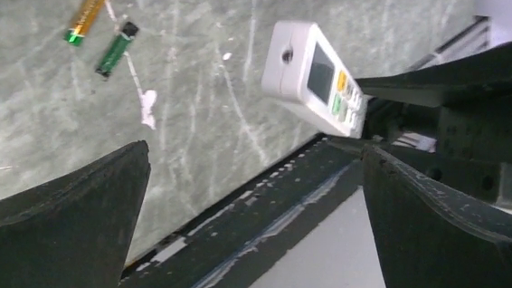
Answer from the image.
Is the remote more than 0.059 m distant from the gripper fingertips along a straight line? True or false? False
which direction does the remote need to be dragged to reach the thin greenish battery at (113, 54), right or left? left
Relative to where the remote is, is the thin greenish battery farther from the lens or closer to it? farther
